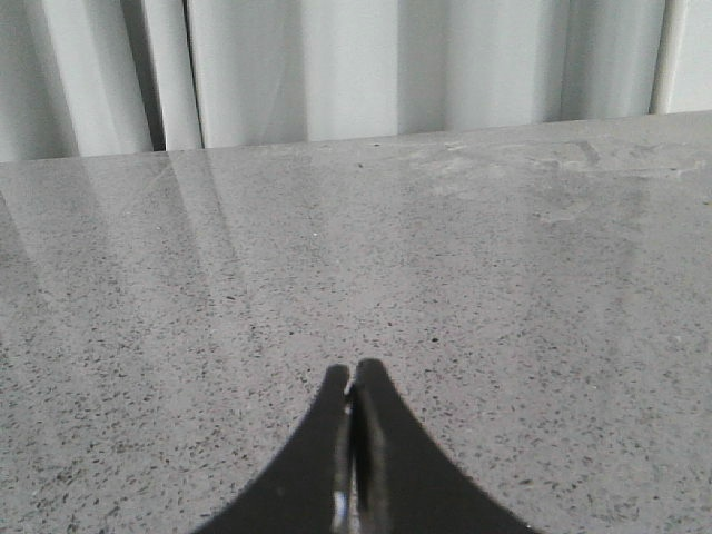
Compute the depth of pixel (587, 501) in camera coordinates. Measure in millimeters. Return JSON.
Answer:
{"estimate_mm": 186}
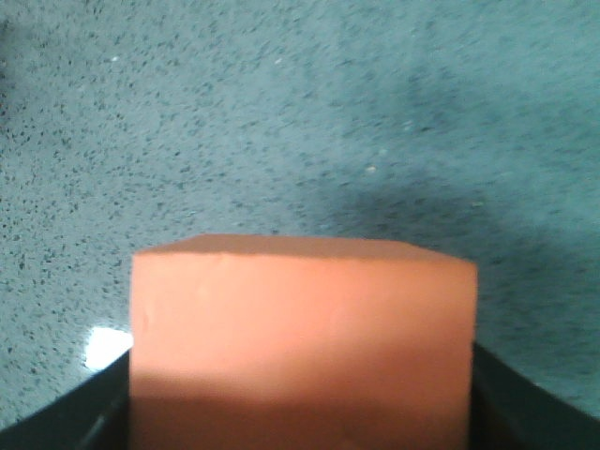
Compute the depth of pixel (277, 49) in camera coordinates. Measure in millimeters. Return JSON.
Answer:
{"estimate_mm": 245}
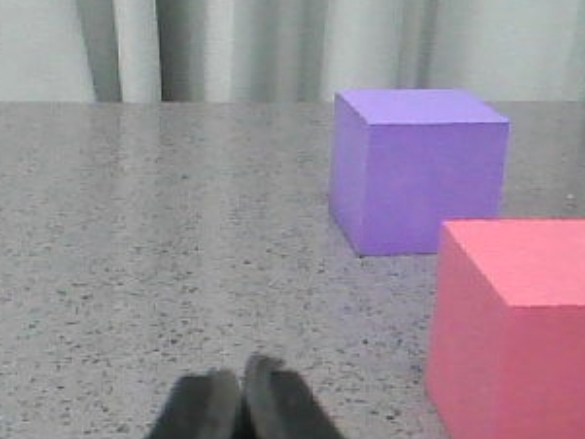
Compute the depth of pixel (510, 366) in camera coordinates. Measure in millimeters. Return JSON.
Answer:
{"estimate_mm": 248}
